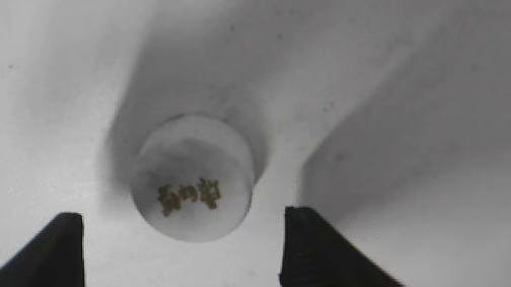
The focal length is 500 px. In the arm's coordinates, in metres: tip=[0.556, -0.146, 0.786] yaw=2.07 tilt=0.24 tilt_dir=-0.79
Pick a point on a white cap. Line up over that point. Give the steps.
White cap: at (193, 178)
Spot straight below the gripper: (190, 229)
Error right in the picture ≈ 0.004 m
Error up in the picture ≈ 0.023 m
Picture right, in the arm's axes = (cos(yaw), sin(yaw)) = (cos(2.07), sin(2.07)) = (-0.479, 0.878)
Picture up, in the arm's axes = (-sin(yaw), cos(yaw)) = (-0.878, -0.479)
Move = error right × picture right + error up × picture up = 0.004 × (-0.479, 0.878) + 0.023 × (-0.878, -0.479) = (-0.022, -0.008) m
Target = tip + move = (0.556, -0.146) + (-0.022, -0.008) = (0.534, -0.154) m
Length of the move = √((-0.022)² + (-0.008)²) = 0.023 m
Lined up already (within 0.02 m)? 0.023 ≥ 0.02, so no
